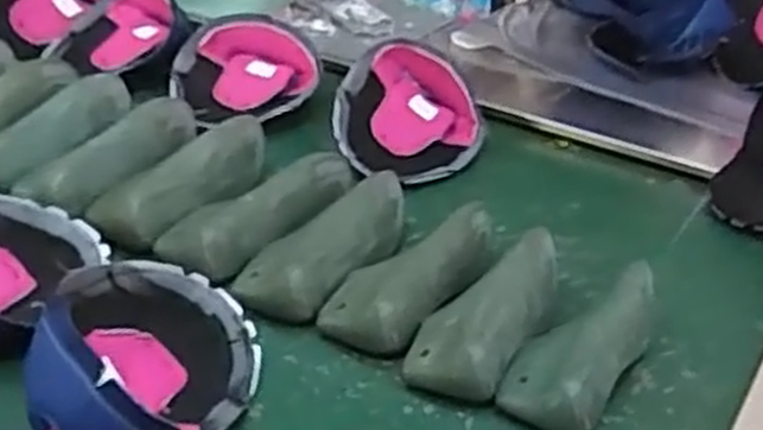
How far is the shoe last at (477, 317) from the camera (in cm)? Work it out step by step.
Edges: (548, 229), (421, 390)
Real span ~ 18.6 cm
Span in pixels = sqrt((548 - 421)**2 + (390 - 229)**2) = 205 px
Focal length ~ 950 px
Distance from the camera = focal length * real span / span in pixels = 950 * 18.6 / 205 = 86.2 cm
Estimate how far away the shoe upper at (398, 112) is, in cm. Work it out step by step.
Edges: (332, 119), (483, 119)
Real span ~ 18.2 cm
Span in pixels = 483 - 332 = 151 px
Distance from the camera = focal length * real span / span in pixels = 950 * 18.2 / 151 = 114.5 cm
